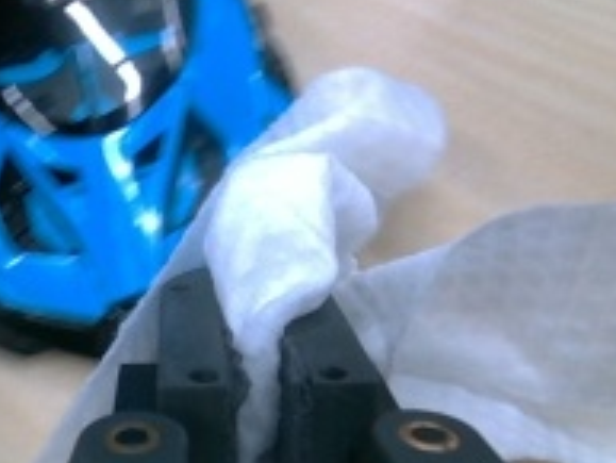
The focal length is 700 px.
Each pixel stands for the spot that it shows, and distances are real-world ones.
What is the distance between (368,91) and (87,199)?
45mm

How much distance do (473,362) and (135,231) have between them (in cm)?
5.2

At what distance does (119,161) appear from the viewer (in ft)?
0.355

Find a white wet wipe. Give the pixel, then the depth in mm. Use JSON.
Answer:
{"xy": [521, 320], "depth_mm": 95}

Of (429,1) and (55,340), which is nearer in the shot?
(55,340)

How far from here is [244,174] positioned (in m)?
0.086

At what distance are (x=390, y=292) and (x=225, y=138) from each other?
0.120 ft

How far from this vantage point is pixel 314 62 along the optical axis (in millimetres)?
151

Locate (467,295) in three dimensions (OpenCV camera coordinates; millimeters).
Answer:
(20, 9, 95)

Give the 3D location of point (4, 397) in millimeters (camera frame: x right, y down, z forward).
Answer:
(-52, 28, 110)

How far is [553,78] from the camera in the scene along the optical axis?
0.148 meters

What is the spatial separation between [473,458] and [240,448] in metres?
0.027

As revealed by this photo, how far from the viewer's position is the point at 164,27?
0.393ft

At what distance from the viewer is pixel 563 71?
0.486ft

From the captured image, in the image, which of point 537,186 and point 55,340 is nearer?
point 55,340

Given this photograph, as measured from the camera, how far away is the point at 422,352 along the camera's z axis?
97 millimetres

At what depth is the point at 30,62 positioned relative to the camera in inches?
4.49
